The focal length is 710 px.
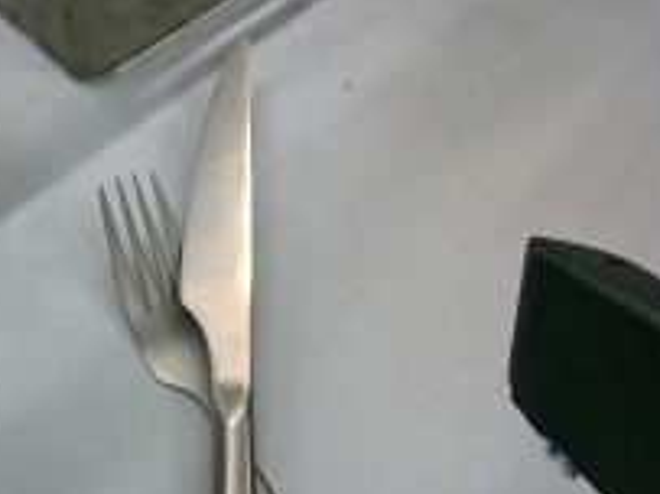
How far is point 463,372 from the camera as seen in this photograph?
219 mm

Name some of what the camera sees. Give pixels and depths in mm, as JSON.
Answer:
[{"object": "knife", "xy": [222, 242], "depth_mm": 204}]

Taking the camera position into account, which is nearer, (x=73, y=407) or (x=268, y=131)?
(x=73, y=407)

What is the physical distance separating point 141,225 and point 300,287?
53 mm

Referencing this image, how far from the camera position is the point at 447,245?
241 millimetres

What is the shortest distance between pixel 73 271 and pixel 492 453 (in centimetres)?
13.0

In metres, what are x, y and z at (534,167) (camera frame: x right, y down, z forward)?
(0.071, -0.029, 0.268)

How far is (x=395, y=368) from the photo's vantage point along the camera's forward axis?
8.43 inches

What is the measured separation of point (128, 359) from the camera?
194mm

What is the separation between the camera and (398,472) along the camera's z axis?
0.20 m

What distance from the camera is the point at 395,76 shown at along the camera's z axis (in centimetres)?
27.5

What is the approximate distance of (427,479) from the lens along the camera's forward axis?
0.657 feet

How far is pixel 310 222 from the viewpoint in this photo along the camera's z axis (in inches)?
9.14

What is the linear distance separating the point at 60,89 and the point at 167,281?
0.09 m

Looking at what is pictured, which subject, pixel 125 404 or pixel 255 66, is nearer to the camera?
pixel 125 404

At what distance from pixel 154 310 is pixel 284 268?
44 millimetres

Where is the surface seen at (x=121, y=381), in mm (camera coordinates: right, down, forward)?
(-58, 38, 190)

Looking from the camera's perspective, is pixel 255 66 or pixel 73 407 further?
pixel 255 66
